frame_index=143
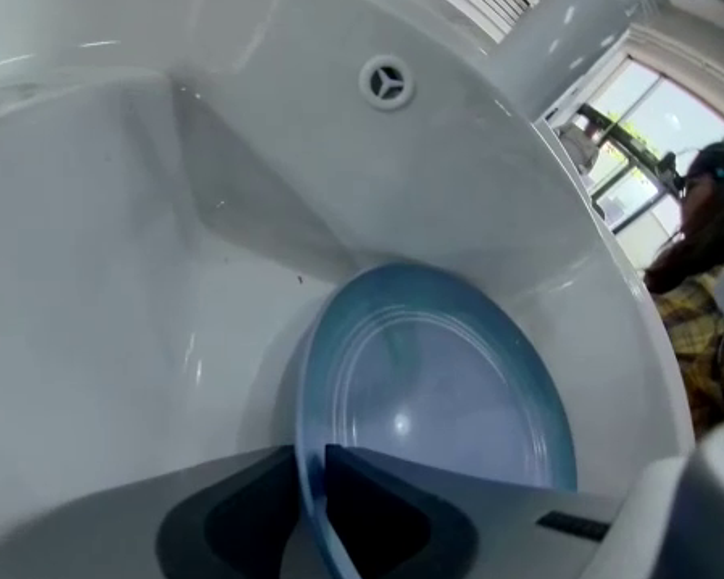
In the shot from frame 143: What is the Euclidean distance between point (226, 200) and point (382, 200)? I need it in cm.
9.1

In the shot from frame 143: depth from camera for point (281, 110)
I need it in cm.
10.2

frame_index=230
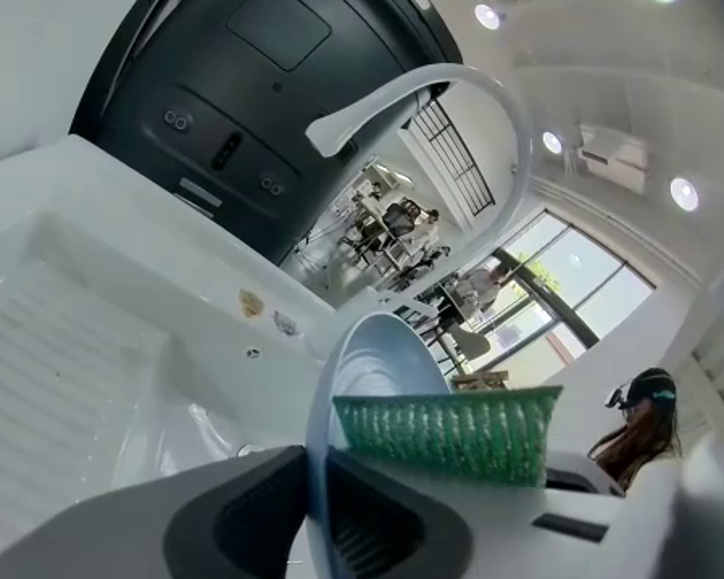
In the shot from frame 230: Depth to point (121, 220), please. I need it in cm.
17.8

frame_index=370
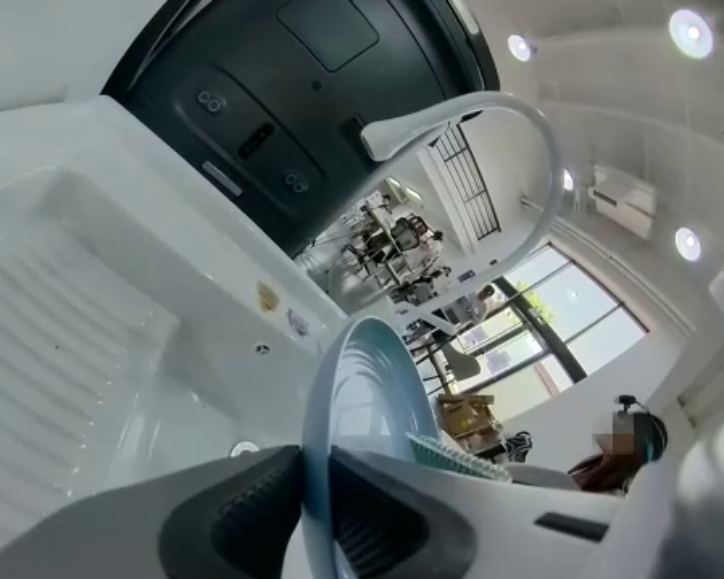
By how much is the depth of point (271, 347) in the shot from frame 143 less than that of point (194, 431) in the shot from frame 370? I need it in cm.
9.8

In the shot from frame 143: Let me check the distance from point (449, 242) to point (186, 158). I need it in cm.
17.3

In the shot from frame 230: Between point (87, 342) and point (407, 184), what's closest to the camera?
point (87, 342)

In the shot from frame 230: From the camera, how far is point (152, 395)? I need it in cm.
15.5

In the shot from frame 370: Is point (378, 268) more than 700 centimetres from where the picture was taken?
No

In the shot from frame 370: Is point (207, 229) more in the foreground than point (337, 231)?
Yes

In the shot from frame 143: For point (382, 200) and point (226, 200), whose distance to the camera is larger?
point (382, 200)

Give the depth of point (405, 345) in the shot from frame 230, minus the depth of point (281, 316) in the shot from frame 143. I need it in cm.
4.5

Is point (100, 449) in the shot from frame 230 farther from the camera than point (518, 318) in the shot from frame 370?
No

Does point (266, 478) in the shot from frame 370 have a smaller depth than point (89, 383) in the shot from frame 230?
Yes

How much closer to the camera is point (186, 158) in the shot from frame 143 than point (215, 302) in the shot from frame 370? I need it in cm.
12.7

